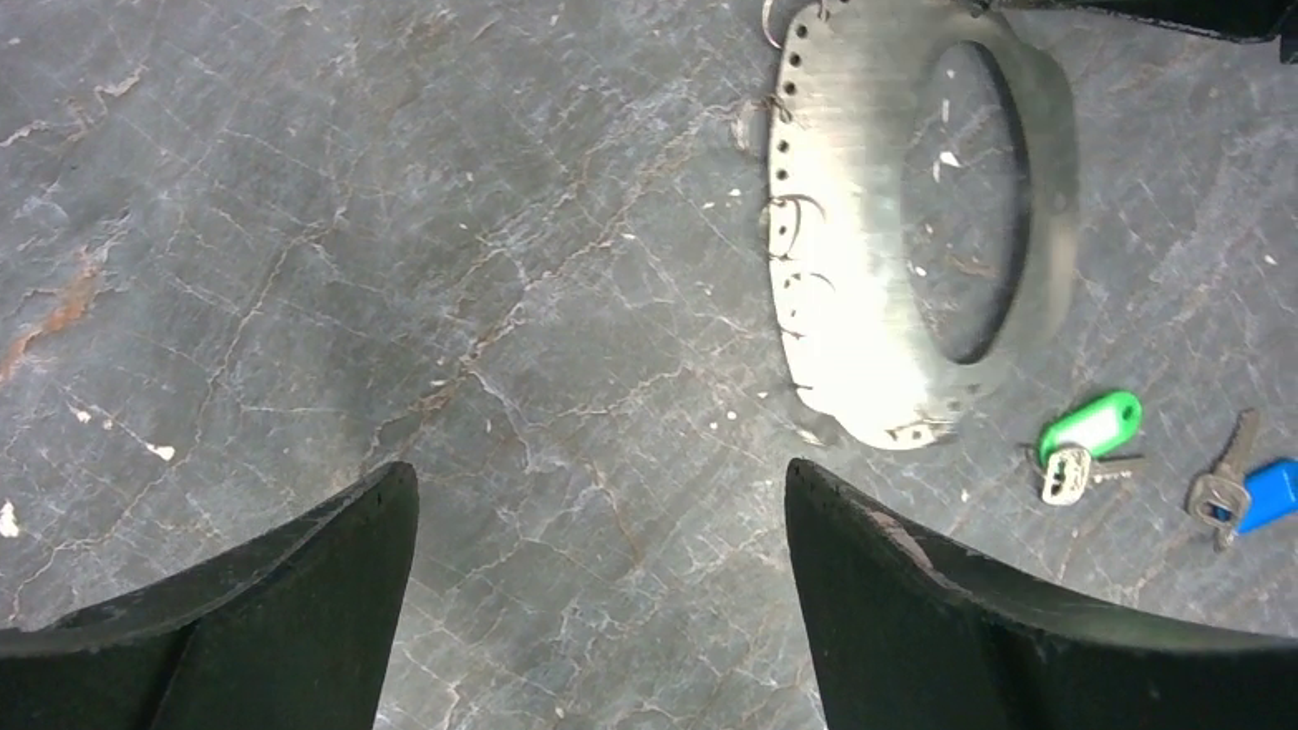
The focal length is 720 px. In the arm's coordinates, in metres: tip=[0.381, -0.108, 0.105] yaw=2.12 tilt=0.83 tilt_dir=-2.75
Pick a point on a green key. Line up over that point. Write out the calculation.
Green key: at (1099, 425)
Spot straight below the gripper: (551, 422)
Error right in the image: about 0.219 m
Error up in the image: about -0.008 m
Image right, in the arm's axes = (cos(yaw), sin(yaw)) = (cos(2.12), sin(2.12)) = (-0.522, 0.853)
Image up, in the arm's axes = (-sin(yaw), cos(yaw)) = (-0.853, -0.522)
Move = error right * image right + error up * image up = 0.219 * (-0.522, 0.853) + (-0.008) * (-0.853, -0.522) = (-0.107, 0.191) m
New position = tip + move = (0.381, -0.108) + (-0.107, 0.191) = (0.274, 0.083) m
Length of the move = sqrt((-0.107)^2 + 0.191^2) = 0.219 m
Lined up before moving (within 0.02 m)? 0.219 >= 0.02, so no
